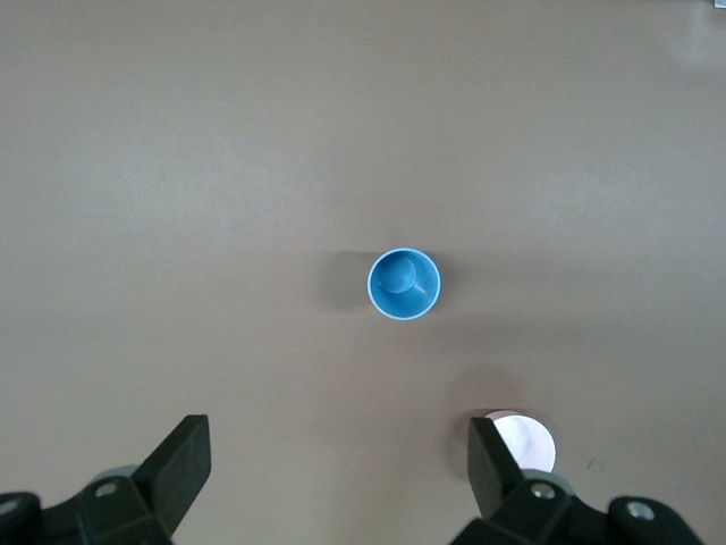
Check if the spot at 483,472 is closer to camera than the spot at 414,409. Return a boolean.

true

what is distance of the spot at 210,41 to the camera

roughly 561 millimeters

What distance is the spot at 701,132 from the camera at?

roughly 600 millimeters

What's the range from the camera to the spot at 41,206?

roughly 577 millimeters

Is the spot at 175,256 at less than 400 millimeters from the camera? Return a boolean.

false

